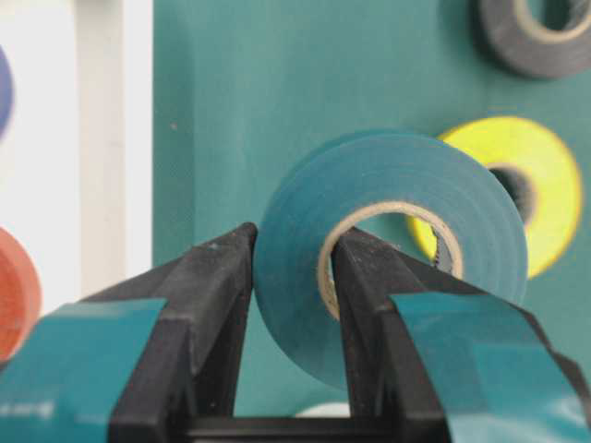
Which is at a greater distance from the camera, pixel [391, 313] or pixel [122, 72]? pixel [122, 72]
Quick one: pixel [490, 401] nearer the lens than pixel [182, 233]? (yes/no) yes
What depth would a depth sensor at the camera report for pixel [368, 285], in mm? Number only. 97
